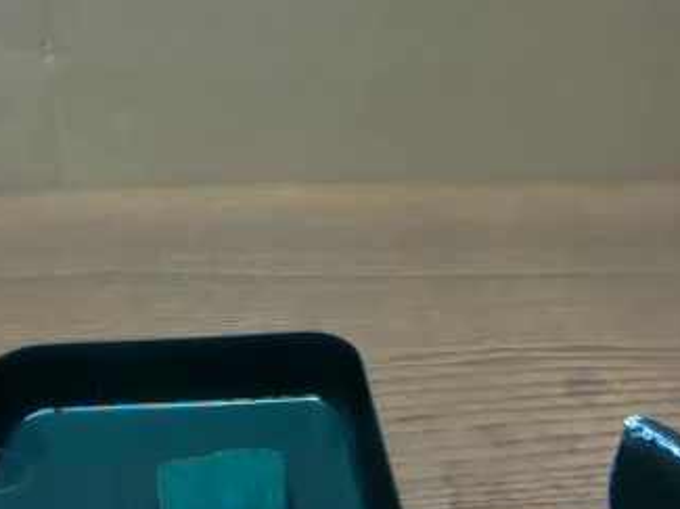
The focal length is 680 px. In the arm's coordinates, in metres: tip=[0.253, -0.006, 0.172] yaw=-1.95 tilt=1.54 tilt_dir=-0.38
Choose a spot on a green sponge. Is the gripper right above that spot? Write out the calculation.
Green sponge: at (220, 489)
Spot straight below the gripper: below the image
Gap right in the image: about -0.027 m
Gap up in the image: about 0.126 m
Image right, in the arm's axes = (cos(yaw), sin(yaw)) = (cos(-1.95), sin(-1.95)) = (-0.370, -0.929)
Image up, in the arm's axes = (-sin(yaw), cos(yaw)) = (0.929, -0.370)
Move = gap right * image right + gap up * image up = -0.027 * (-0.370, -0.929) + 0.126 * (0.929, -0.370) = (0.127, -0.022) m
New position = tip + move = (0.253, -0.006) + (0.127, -0.022) = (0.380, -0.028) m
Length of the move = sqrt(0.127^2 + (-0.022)^2) = 0.129 m
Lined up (within 0.02 m)? 0.129 >= 0.02, so no
